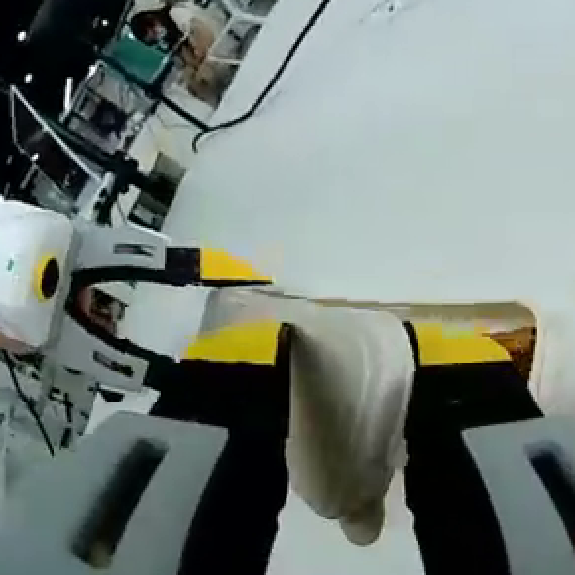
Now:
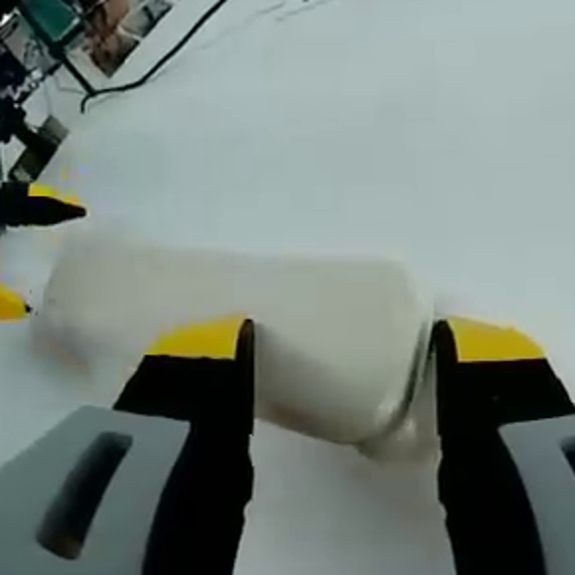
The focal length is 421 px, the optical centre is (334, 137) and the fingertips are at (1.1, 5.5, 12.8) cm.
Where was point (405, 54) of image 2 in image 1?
[502, 53]
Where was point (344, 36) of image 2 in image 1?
[435, 40]
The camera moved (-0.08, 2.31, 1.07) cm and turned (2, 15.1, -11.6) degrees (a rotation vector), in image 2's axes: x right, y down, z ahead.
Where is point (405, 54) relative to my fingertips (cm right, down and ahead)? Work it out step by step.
Same point in image 1: (502, 53)
Lens distortion: large, but it mostly cancels out here
With the camera's turn undone = (502, 53) rotated by (-2, -15.1, 11.6) degrees = (394, 95)
Shift in y = 95 − 54 = 41 px
Pixels from centre = 95 − 137 = -42 px
Depth = (focal length × move down − pixels from centre × move ahead) / shift = (421 × 2.31 − (-42) × 1.07) / 41 = (972.51 − (-44.94)) / 41 = 1017.45 / 41 = 24.8 cm
Right of the camera = (x − centre x) × depth / focal length = (405 − 334) × 24.8 / 421 = 4.2 cm
Down from the camera = (y − centre y) × depth / focal length = (54 − 137) × 24.8 / 421 = -4.9 cm
Offset = (right, down, depth) − fingertips = (4.2, -4.9, 24.8) − (1.1, 5.5, 12.8) = (3.1, -10.4, 12.0) cm
Between the fingers? no
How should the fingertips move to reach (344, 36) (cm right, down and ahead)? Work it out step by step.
Same point in image 1: (435, 40)
Lens distortion: small
With the camera's turn undone = (435, 40) rotated by (-2, -15.1, 11.6) degrees = (338, 69)
Shift in y = 69 − 36 = 33 px
Pixels from centre = 69 − 137 = -68 px
Depth = (focal length × move down − pixels from centre × move ahead) / shift = (421 × 2.31 − (-68) × 1.07) / 33 = (972.51 − (-72.76)) / 33 = 1045.27 / 33 = 31.7 cm
Right of the camera ≈ 0.7 cm
Down from the camera ≈ -7.8 cm
Offset = (right, down, depth) − fingertips = (0.7, -7.8, 31.7) − (1.1, 5.5, 12.8) = (-0.4, -13.3, 18.9) cm
Between the fingers? no
